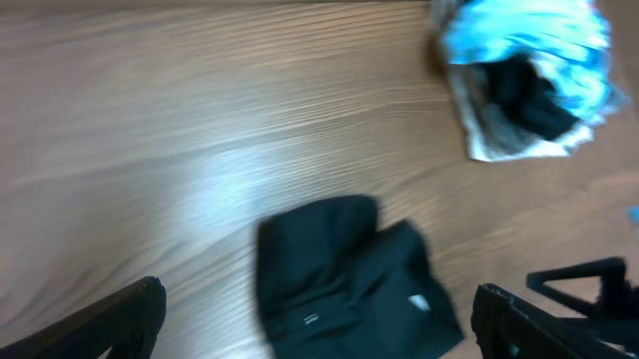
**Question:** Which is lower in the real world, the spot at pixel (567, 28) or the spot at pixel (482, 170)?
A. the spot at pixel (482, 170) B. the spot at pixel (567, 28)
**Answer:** A.

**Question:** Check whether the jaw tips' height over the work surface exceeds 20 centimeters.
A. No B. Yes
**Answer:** B.

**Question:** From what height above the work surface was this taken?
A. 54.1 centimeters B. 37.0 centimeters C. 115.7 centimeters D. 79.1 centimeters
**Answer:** B.

